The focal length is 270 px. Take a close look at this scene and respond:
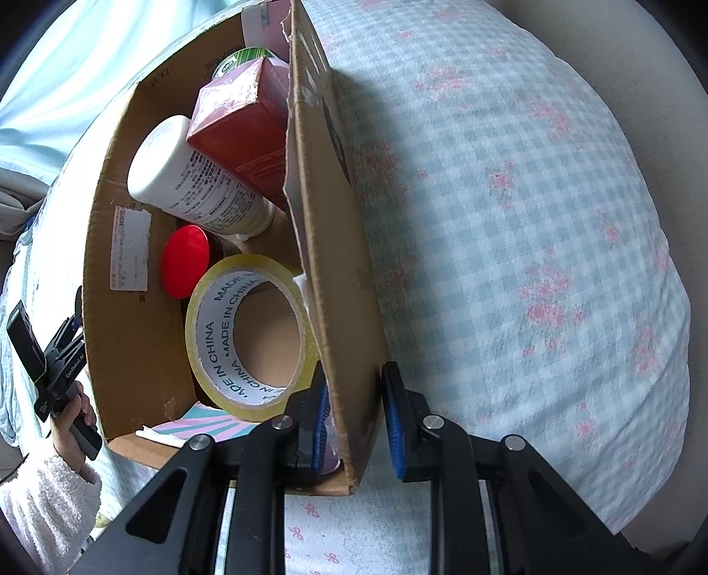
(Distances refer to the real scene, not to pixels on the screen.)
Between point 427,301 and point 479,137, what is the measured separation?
1.268ft

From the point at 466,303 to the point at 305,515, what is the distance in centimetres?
55.3

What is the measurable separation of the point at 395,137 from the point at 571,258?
1.492 ft

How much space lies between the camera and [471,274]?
0.482 meters

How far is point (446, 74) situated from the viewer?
51.4 centimetres

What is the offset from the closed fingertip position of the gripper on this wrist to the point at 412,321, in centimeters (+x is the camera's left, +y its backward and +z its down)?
(-11.1, -37.3, 0.8)

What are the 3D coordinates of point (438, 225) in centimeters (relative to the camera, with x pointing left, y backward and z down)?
(-16.6, -50.2, -13.7)

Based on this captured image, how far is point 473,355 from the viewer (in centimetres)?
47.0

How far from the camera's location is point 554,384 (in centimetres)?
42.4

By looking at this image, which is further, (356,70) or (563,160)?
(356,70)

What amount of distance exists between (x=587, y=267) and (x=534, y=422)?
1.113ft

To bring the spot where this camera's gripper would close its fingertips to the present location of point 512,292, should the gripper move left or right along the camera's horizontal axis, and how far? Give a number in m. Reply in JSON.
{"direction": "right", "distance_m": 0.302}

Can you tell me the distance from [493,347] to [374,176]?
41.3cm

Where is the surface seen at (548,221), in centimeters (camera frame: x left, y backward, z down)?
(-40.2, -45.0, -15.4)

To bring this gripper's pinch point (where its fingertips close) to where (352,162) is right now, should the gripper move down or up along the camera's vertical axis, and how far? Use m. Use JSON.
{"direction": "up", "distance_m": 0.326}

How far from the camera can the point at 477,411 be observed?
45.8 cm

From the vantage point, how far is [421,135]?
520 mm

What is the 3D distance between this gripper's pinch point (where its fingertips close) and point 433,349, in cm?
39.4

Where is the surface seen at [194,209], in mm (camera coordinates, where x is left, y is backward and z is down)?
(236, -355, -132)

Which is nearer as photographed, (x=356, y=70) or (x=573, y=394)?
(x=573, y=394)

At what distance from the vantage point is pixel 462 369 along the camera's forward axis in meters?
0.473

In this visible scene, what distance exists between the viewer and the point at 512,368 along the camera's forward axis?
45.0 cm

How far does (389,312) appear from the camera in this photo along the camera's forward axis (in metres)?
0.514

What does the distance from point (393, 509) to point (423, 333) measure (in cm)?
36.5
